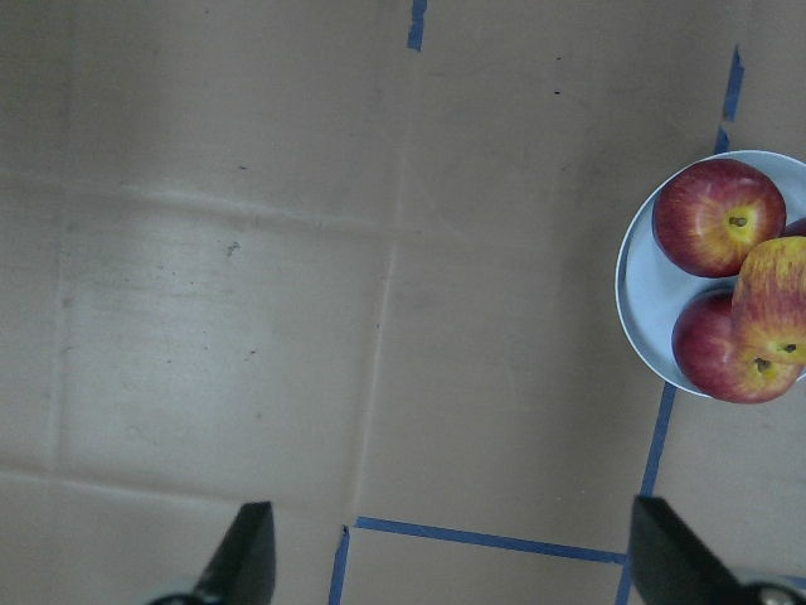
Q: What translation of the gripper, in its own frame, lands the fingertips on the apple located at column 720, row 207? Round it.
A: right 0.18 m, then up 0.10 m, then forward 0.22 m
